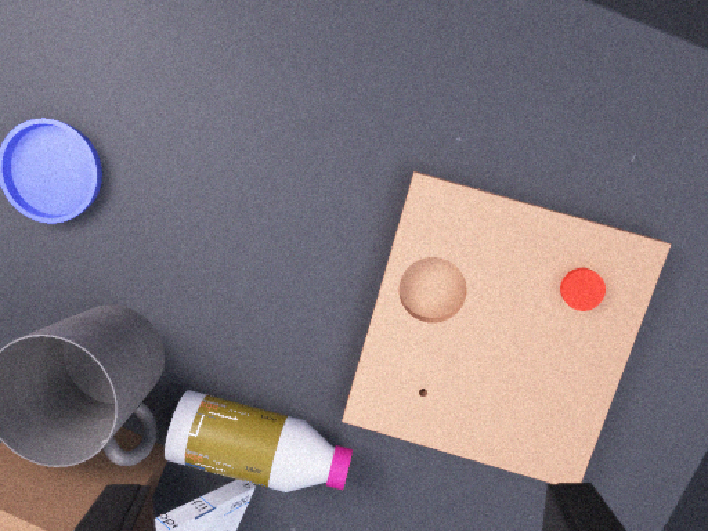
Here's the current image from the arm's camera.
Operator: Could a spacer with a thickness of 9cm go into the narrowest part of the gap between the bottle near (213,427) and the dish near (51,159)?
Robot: yes
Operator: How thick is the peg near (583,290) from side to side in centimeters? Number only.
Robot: 3
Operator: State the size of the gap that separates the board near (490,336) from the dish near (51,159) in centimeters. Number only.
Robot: 22
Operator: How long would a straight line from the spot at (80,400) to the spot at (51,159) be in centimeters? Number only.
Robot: 18
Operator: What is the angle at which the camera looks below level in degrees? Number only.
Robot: 78
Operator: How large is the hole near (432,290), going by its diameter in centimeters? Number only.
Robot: 5
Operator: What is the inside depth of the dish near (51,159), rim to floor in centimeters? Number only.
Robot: 1
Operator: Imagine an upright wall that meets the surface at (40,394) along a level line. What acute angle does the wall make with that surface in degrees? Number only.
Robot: 3
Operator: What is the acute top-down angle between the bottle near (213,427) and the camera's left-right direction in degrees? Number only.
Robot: 13
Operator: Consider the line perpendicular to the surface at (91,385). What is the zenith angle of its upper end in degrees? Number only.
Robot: 0
